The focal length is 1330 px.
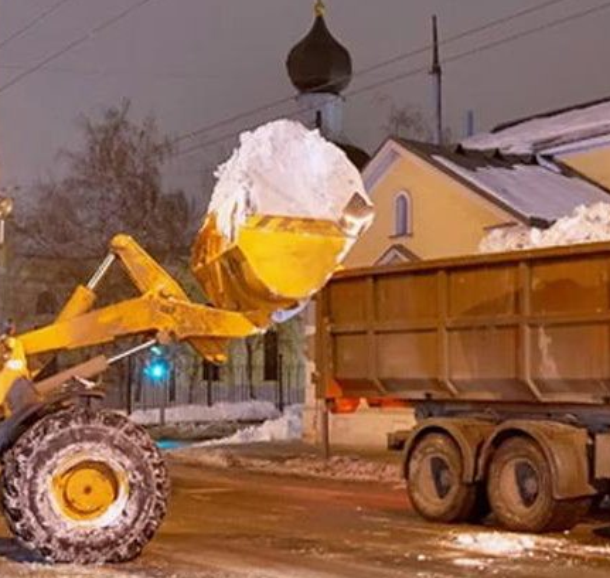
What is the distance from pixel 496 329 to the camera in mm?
14109

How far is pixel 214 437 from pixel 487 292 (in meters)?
21.8

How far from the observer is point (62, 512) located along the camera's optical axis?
10.6m

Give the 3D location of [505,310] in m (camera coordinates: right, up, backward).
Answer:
(2.12, -0.23, -14.01)

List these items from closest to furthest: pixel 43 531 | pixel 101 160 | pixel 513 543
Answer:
pixel 43 531
pixel 513 543
pixel 101 160

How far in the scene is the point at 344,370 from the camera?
16.2 metres

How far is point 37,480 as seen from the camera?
10.4 meters

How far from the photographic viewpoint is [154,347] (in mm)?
11916

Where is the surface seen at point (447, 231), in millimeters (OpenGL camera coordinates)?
(3178, 1272, -29601)

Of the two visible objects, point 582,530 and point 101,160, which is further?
point 101,160

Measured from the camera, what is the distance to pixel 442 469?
1465 centimetres

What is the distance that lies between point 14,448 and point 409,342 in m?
5.90

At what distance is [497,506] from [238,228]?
488cm

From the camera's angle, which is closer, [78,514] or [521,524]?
[78,514]

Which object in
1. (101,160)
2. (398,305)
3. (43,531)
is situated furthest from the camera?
(101,160)

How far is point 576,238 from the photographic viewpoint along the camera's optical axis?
16.5m

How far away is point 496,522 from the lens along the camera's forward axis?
46.4ft

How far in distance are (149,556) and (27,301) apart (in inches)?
1486

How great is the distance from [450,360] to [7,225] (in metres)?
5.07

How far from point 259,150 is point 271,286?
1.11m

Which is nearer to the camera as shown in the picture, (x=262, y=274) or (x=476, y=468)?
(x=262, y=274)

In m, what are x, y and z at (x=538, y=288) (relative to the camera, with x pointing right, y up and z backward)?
(2.41, 0.01, -13.67)

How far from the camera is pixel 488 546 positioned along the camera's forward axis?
40.8ft
